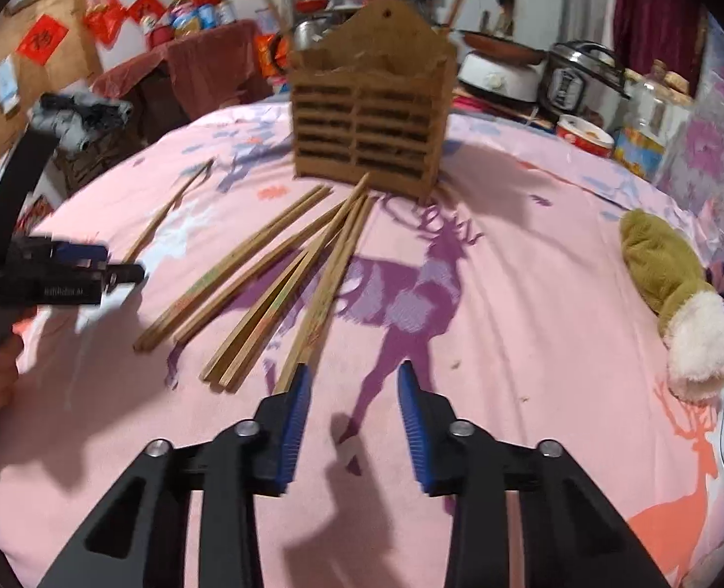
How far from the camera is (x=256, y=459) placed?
0.204 ft

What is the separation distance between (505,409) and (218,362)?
157 millimetres

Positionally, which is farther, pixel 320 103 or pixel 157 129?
pixel 157 129

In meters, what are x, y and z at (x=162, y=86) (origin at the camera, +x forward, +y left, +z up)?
(1.183, 1.179, 1.239)

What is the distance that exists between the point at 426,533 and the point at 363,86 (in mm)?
301

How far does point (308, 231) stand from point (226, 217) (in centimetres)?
8.4

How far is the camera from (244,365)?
0.153 meters

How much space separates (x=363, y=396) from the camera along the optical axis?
0.145m

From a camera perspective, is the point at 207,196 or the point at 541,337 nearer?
the point at 541,337

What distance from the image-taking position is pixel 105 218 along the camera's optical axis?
26.1 cm

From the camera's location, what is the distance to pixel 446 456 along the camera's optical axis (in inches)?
2.57

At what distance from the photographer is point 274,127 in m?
0.423

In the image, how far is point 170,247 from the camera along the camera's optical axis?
0.723ft

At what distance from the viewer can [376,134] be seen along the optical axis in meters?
0.239

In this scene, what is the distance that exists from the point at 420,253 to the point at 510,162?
24.3 cm

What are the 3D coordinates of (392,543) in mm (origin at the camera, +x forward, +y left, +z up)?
(97, -14, -107)

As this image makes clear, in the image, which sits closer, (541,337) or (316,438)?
(316,438)

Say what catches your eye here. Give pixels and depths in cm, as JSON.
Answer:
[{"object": "pink-clothed counter", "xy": [527, 334], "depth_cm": 16.7}, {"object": "slatted holder", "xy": [372, 128], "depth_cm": 23.8}]
